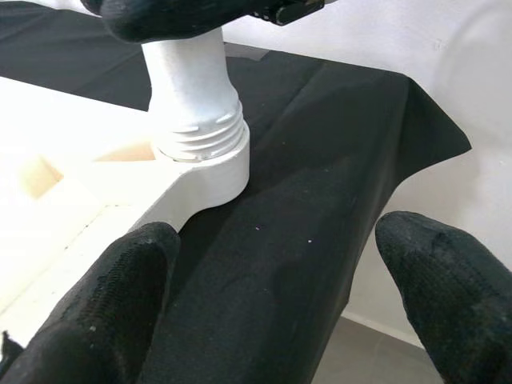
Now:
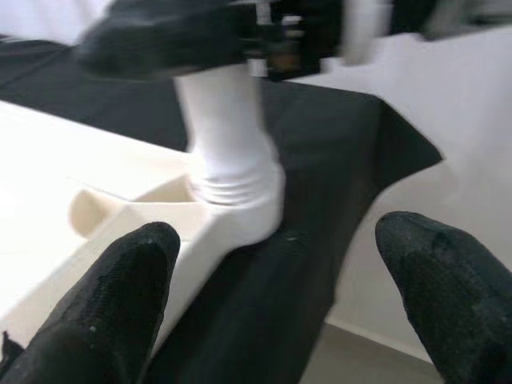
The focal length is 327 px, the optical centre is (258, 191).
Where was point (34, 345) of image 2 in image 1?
on the gripper
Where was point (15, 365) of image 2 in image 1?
on the gripper
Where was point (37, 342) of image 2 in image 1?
on the gripper
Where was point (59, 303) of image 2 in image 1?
on the gripper
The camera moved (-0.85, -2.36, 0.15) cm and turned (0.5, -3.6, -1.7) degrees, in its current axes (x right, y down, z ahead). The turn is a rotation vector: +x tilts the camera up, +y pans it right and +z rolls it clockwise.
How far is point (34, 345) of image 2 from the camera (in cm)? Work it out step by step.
Same point in image 1: it moves with the camera, so can't triangulate
Estimated depth ≈ 5.7 cm
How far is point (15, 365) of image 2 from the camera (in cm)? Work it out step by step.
Same point in image 1: it moves with the camera, so can't triangulate
Estimated depth ≈ 5.5 cm
